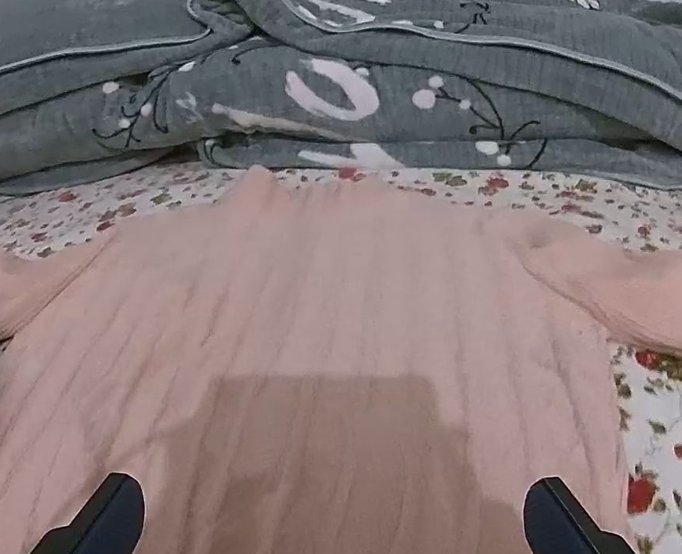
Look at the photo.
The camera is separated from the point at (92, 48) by 0.482 m.
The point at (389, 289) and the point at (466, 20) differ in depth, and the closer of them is the point at (389, 289).
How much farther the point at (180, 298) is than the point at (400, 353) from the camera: 0.074 m.
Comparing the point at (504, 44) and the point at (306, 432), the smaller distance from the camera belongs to the point at (306, 432).
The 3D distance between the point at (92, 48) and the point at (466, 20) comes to 0.429 m.
